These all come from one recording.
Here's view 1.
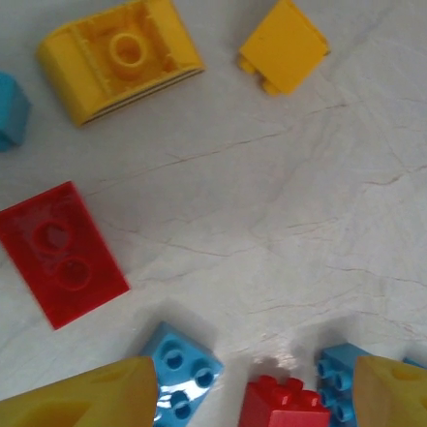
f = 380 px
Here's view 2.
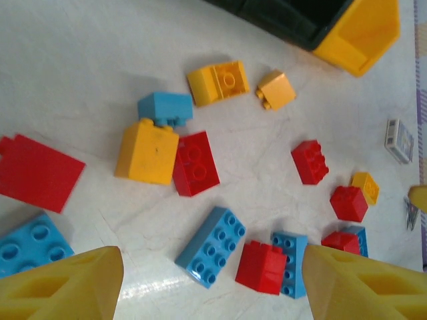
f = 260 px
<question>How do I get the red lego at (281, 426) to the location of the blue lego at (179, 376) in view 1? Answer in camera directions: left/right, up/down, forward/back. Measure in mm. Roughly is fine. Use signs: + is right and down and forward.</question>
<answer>[-44, -25, -6]</answer>
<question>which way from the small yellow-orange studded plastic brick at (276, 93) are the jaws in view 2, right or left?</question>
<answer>left</answer>
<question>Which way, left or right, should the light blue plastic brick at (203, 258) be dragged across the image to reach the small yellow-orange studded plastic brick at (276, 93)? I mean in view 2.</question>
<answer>right</answer>
